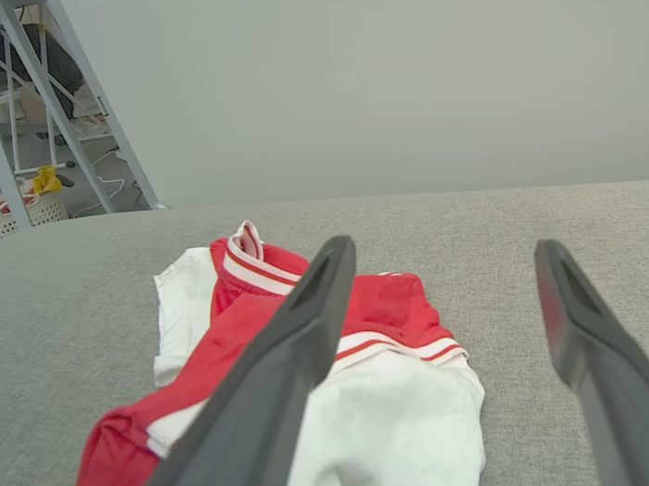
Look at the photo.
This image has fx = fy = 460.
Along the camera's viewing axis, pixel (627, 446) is 0.058 m out.
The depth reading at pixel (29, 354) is 0.386 m.
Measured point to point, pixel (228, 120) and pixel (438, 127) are 0.348 m apart.
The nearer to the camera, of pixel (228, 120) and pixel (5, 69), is pixel (228, 120).
